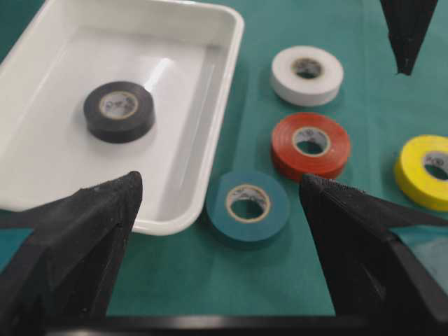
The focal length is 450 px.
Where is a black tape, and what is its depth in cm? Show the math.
Position in the image: (119, 108)
Edges: (85, 118), (153, 106)
Size in pixels = sqrt((153 - 85)**2 + (118 - 106)**2) = 69 px
True size ~ 6.4 cm
Distance = focal length * true size / size in pixels = 450 * 6.4 / 69 = 41.7 cm
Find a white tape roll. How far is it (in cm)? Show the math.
Position in the image: (306, 75)
Edges: (271, 76), (343, 76)
Size in pixels = 343 - 271 = 72 px
True size ~ 7.4 cm
Distance = focal length * true size / size in pixels = 450 * 7.4 / 72 = 46.2 cm
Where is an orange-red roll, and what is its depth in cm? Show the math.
Position in the image: (311, 127)
Edges: (271, 147), (350, 147)
Size in pixels = 350 - 271 = 79 px
True size ~ 7.3 cm
Distance = focal length * true size / size in pixels = 450 * 7.3 / 79 = 41.6 cm
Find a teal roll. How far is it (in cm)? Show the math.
Position in the image: (240, 231)
Edges: (206, 210), (289, 210)
Size in pixels = 289 - 206 = 83 px
True size ~ 6.8 cm
Distance = focal length * true size / size in pixels = 450 * 6.8 / 83 = 36.9 cm
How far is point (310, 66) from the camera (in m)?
0.484
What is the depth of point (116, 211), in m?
0.133
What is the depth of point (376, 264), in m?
0.106
